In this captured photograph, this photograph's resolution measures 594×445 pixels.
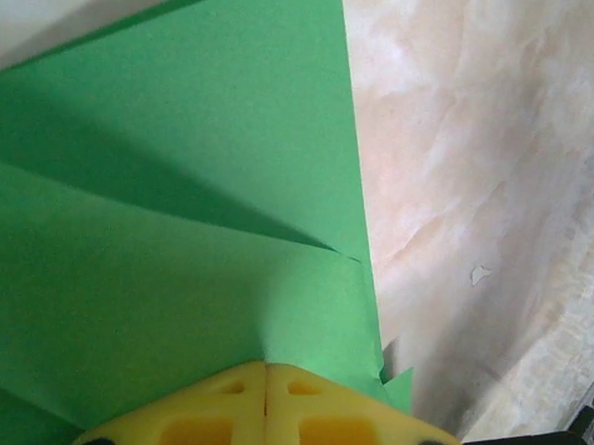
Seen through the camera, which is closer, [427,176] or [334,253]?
[334,253]

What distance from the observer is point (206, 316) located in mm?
78

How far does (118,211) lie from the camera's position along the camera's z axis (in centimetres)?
6.1

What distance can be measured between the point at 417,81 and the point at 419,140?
14 mm

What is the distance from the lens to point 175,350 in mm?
76

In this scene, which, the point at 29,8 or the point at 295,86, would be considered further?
the point at 295,86

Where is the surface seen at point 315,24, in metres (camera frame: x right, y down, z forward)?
(0.003, -0.029, 0.072)

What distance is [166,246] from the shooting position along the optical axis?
6.8cm

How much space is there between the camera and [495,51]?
0.122m

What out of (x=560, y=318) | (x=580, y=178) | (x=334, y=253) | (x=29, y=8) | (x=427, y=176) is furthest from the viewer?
(x=560, y=318)

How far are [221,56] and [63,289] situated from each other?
0.036 m

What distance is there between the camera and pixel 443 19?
10.1 centimetres

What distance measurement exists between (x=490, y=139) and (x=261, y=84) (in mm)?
88

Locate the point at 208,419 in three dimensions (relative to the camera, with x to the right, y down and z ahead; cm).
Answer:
(-1.3, 2.9, 7.2)

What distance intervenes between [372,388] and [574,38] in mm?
124

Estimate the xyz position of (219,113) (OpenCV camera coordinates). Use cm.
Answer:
(-1.1, -1.5, 6.6)

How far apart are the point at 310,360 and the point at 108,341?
0.047 m

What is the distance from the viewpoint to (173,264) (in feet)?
0.229

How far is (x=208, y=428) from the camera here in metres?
0.072

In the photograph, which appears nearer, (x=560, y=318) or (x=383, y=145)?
(x=383, y=145)

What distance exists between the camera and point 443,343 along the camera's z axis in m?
0.157

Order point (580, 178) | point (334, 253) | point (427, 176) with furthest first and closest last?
point (580, 178)
point (427, 176)
point (334, 253)
